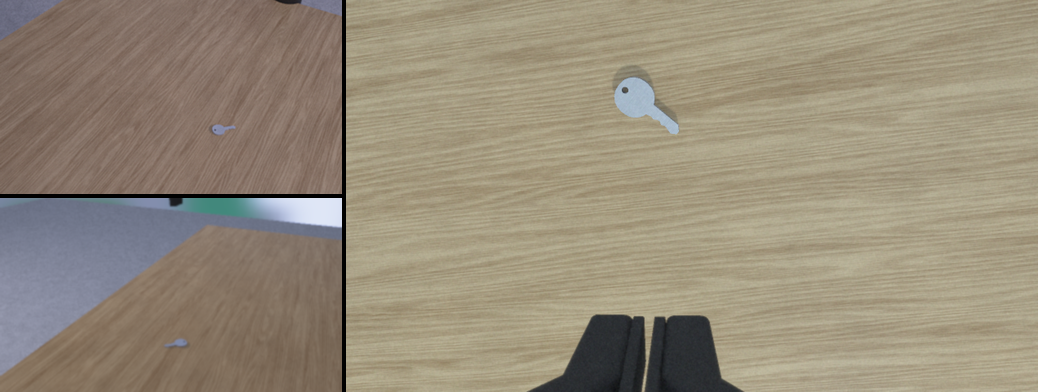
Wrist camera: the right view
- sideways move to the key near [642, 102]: left by 2.8 centimeters
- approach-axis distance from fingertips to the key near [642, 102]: 26.7 centimeters
